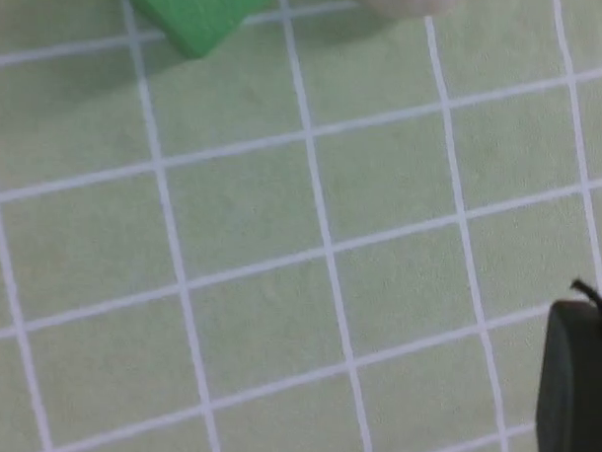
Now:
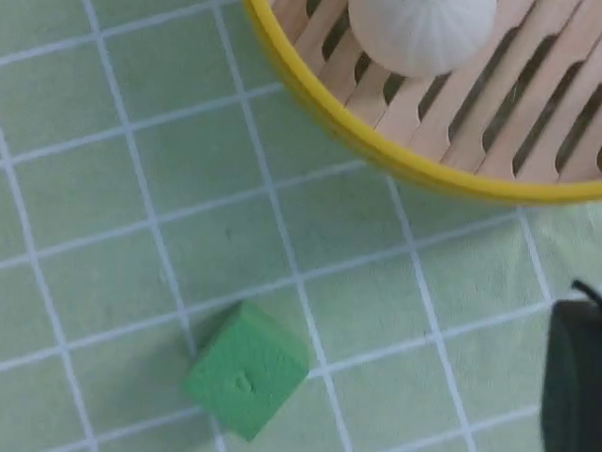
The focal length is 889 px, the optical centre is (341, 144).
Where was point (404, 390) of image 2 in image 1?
[378, 50]
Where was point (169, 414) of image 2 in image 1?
[79, 41]
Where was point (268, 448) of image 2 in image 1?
[207, 101]
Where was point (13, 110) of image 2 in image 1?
out of view
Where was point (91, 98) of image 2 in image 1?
out of view
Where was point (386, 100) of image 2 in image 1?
out of view
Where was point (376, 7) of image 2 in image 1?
out of view
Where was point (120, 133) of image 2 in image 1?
out of view
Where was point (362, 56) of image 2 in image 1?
out of view
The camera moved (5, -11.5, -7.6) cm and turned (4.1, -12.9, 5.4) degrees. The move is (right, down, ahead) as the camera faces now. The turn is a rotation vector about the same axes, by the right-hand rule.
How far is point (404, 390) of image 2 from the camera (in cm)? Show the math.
Same point in image 1: (378, 50)
Lens distortion: small
Corrected for the turn = (378, 50) rotated by (-4.1, 12.9, -5.4) degrees = (577, 99)
Parallax in y = 99 - 390 = -291 px
Pixels from centre = 99 - 144 = -45 px
Depth = (focal length * move down - pixels from centre * move ahead) / parallax = (889 * (-11.5) - (-45) * (-7.6)) / (-291) = (-10223.5 - 342) / (-291) = -10565.5 / (-291) = 36.3 cm
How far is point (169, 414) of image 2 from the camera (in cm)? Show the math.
Same point in image 1: (79, 41)
Lens distortion: small
Corrected for the turn = (79, 41) rotated by (-4.1, 12.9, -5.4) degrees = (282, 123)
Parallax in y = 123 - 414 = -291 px
Pixels from centre = 123 - 144 = -21 px
Depth = (focal length * move down - pixels from centre * move ahead) / parallax = (889 * (-11.5) - (-21) * (-7.6)) / (-291) = (-10223.5 - 159.6) / (-291) = -10383.1 / (-291) = 35.7 cm
